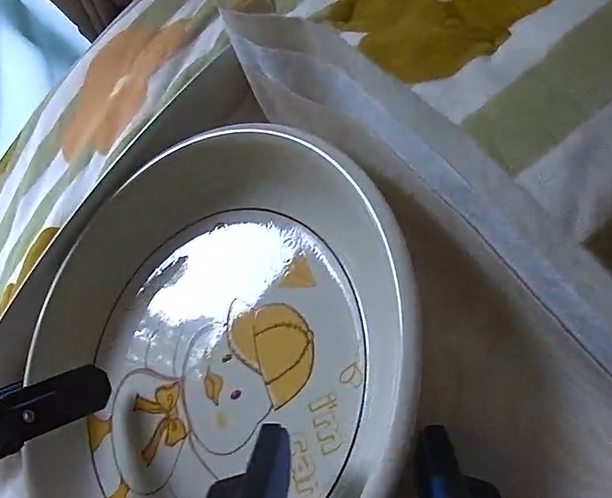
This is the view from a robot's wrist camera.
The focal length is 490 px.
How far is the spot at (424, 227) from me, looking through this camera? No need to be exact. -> About 0.14 metres.
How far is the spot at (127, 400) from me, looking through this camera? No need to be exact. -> About 0.18 metres.
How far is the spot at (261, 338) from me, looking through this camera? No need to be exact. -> About 0.16 metres.
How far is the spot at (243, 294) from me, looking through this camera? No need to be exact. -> About 0.17 metres.
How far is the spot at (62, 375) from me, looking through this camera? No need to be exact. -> About 0.17 metres.
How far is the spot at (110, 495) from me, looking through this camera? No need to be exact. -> About 0.16 metres.
